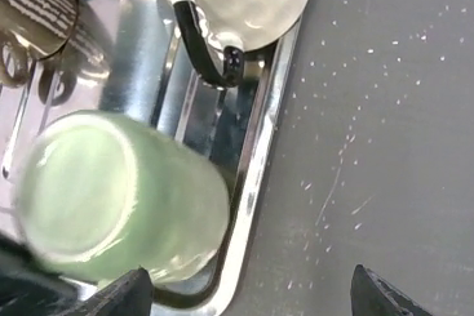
Prompt: To centre the pale green ceramic mug, which direction would be productive to pan, right or left?
A. right
B. left
Response: B.

Prompt: If the gripper slid straight sideways into the pale green ceramic mug, which side of the pale green ceramic mug, as the camera sees it, would not take the hit, right or left?
A. right
B. left
Response: B.

